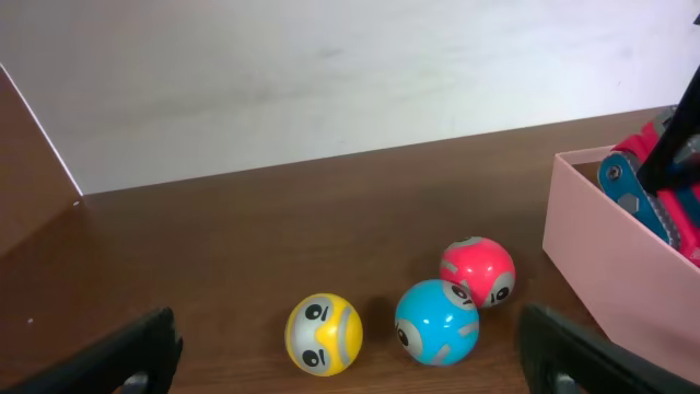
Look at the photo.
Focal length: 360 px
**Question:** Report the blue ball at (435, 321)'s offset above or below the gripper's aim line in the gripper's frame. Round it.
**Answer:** It's 4 in down.

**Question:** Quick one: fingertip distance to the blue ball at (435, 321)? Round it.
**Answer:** Distance is 6 in.

